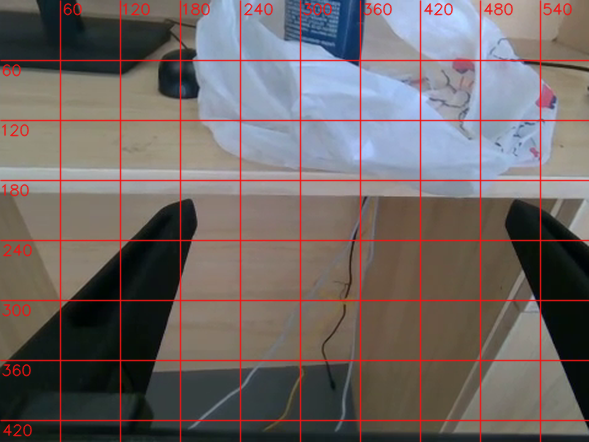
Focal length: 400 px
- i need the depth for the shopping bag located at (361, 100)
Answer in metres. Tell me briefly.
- I'd say 0.179 m.
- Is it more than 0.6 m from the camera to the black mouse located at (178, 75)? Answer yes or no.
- No.
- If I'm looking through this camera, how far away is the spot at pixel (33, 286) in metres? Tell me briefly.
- Roughly 0.897 m from the viewpoint.
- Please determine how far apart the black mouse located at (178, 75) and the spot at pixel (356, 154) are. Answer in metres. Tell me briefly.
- 0.258 m or so.
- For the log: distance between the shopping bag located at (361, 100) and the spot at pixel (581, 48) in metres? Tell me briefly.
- approx 0.690 m
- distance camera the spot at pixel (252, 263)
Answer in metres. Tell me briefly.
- Roughly 0.949 m from the viewpoint.
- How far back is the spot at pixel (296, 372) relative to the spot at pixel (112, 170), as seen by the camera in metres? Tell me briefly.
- Something like 0.886 m.
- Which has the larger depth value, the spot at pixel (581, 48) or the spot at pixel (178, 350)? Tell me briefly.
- The spot at pixel (178, 350) sits farther back.
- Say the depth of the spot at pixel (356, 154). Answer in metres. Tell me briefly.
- 0.196 m.
